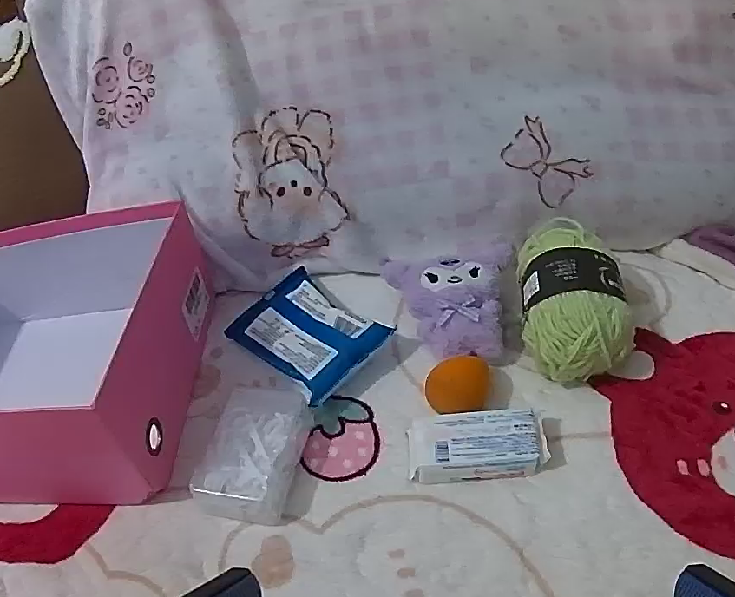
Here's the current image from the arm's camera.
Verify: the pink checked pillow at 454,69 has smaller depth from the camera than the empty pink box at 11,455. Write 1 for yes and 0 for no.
0
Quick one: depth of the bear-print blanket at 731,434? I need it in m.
0.380 m
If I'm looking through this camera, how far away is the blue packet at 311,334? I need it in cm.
49.0 cm
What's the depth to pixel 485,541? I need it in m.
0.365 m
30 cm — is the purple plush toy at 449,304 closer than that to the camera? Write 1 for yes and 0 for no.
0
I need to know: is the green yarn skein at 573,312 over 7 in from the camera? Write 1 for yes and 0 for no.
1
